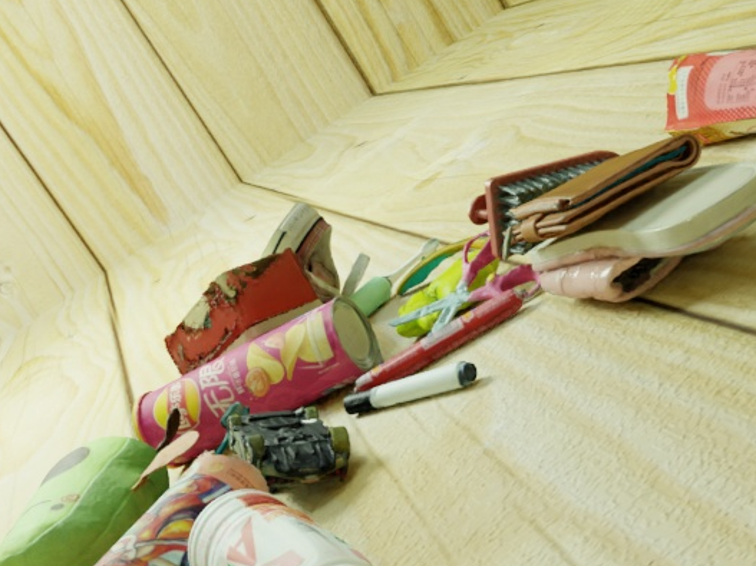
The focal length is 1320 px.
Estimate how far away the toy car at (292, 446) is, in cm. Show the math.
Edge pixels: (218, 450), (349, 455)
True span across the line of sight ~ 9.3 cm
Span in the image = sqrt((349 - 218)**2 + (455 - 450)**2) = 131 px
Depth = focal length * true span / span in the image = 1320 * 9.3 / 131 = 93.7 cm
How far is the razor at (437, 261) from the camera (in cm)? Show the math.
Edge pixels: (402, 295), (483, 231)
True span across the line of sight ~ 9.3 cm
Span in the image = sqrt((483 - 402)**2 + (295 - 231)**2) = 103 px
Depth = focal length * true span / span in the image = 1320 * 9.3 / 103 = 119.2 cm
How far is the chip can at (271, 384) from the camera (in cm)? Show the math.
Edge pixels: (138, 437), (370, 324)
True span across the line of sight ~ 21.4 cm
Span in the image = sqrt((370 - 138)**2 + (437 - 324)**2) = 258 px
Depth = focal length * true span / span in the image = 1320 * 21.4 / 258 = 109.5 cm
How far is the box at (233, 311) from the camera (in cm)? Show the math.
Edge pixels: (165, 345), (303, 269)
True span across the line of sight ~ 14.2 cm
Span in the image = sqrt((303 - 165)**2 + (345 - 269)**2) = 158 px
Depth = focal length * true span / span in the image = 1320 * 14.2 / 158 = 118.6 cm
